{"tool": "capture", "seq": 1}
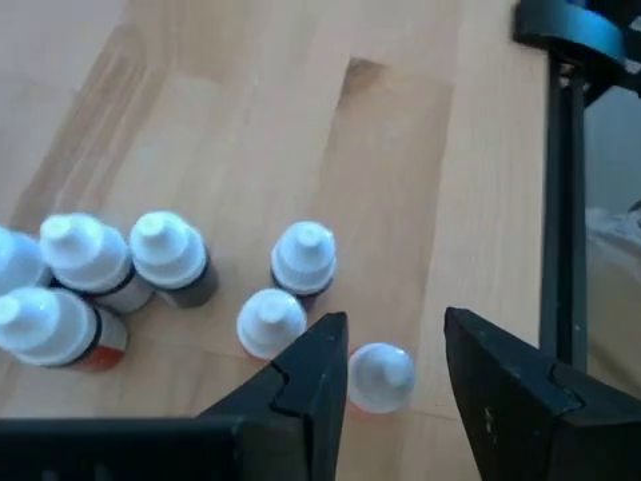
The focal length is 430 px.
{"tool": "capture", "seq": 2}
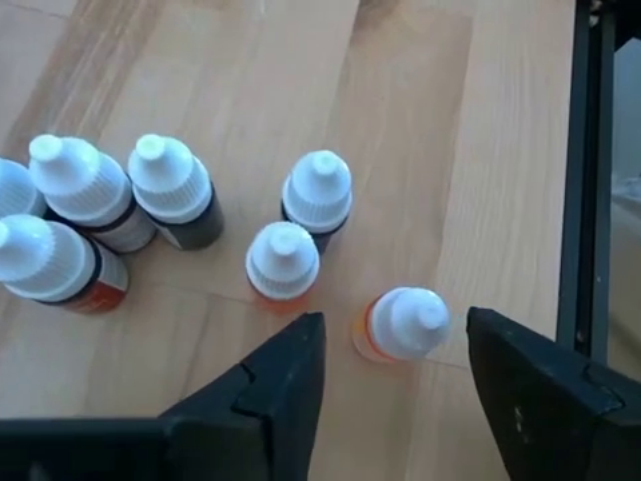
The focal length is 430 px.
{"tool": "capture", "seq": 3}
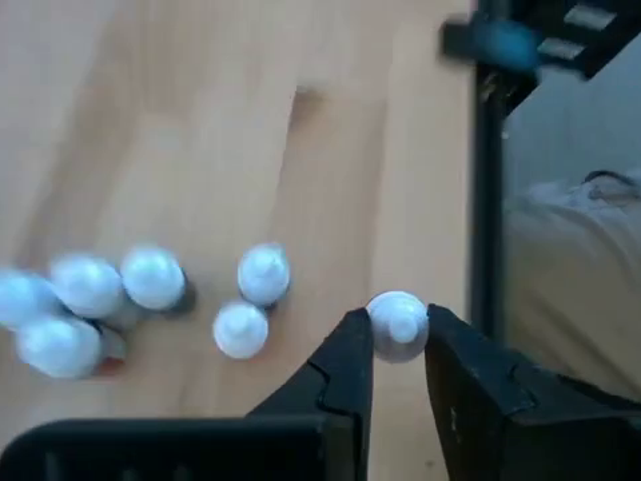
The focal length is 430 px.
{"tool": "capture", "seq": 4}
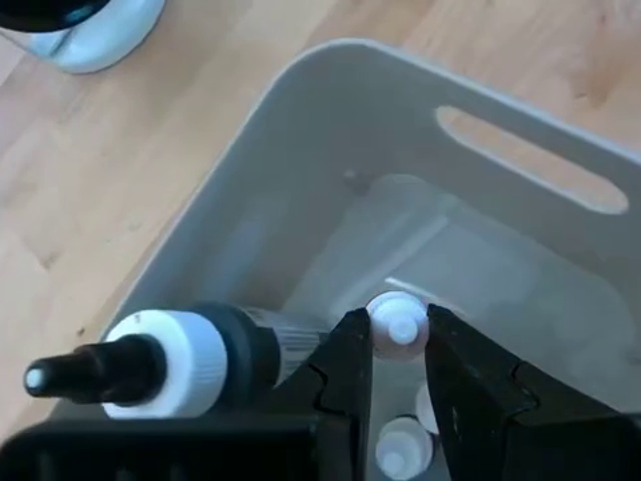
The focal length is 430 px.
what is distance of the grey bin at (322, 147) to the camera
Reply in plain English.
Looks like 0.157 m.
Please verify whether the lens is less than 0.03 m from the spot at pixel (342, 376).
no
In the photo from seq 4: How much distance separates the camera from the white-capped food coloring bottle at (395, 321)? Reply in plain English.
It's about 0.097 m away.
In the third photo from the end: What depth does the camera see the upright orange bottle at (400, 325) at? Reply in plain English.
0.091 m, roughly.
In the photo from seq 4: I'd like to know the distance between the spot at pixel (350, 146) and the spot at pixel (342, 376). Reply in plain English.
Roughly 0.114 m.
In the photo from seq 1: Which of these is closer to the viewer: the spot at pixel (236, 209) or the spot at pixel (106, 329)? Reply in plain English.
It looks like the spot at pixel (106, 329) is nearer.
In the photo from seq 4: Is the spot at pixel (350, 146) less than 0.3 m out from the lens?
yes
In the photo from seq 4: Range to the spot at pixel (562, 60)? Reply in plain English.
I'd estimate 0.175 m.
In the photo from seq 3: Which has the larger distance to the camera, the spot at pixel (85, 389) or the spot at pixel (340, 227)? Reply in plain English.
It would be the spot at pixel (340, 227).
